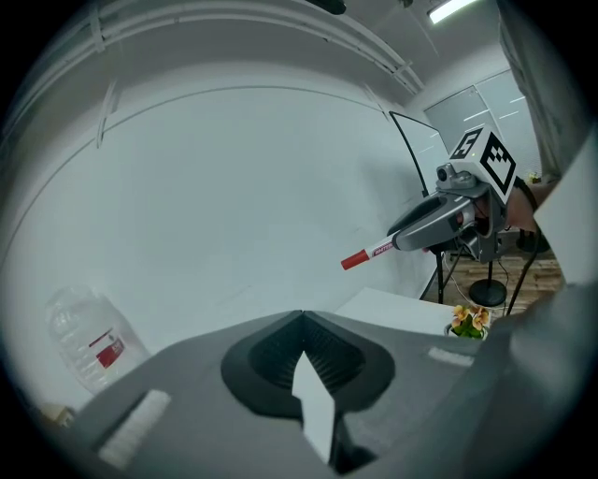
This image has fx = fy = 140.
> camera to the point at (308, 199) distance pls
26.5 in, roughly.
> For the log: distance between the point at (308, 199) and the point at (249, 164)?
12.6 in or so.
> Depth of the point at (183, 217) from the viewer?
17.8 in.
